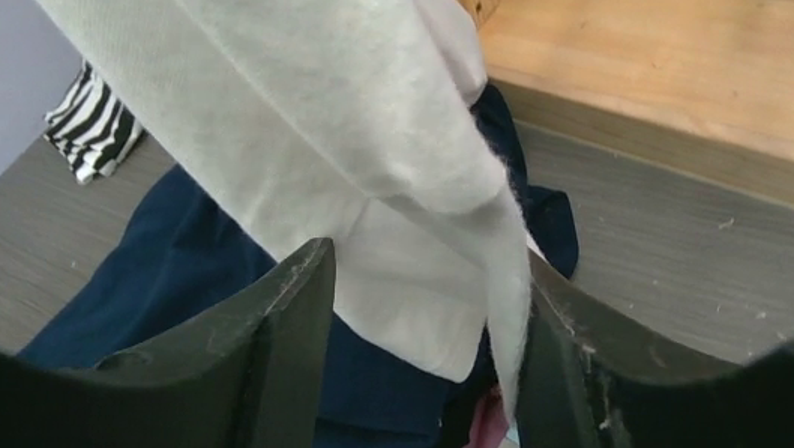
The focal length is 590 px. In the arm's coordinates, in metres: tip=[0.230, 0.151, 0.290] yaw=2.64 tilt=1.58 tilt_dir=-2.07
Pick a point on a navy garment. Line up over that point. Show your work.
Navy garment: pixel (182, 257)
Going straight down, the gripper lands at: (414, 251)
Offset right in the picture ≈ -0.151 m
Offset up in the picture ≈ 0.082 m
Picture right, in the arm's axes = (cos(yaw), sin(yaw)) = (cos(2.64), sin(2.64)) = (-0.877, 0.481)
Picture up, in the arm's axes = (-sin(yaw), cos(yaw)) = (-0.481, -0.877)
Move = offset right × picture right + offset up × picture up = -0.151 × (-0.877, 0.481) + 0.082 × (-0.481, -0.877) = (0.093, -0.145) m
Target = tip + move = (0.230, 0.151) + (0.093, -0.145) = (0.323, 0.006) m
Distance to move = √(0.093² + (-0.145)²) = 0.172 m
Lined up before the move (within 0.02 m)? 0.172 ≥ 0.02, so no
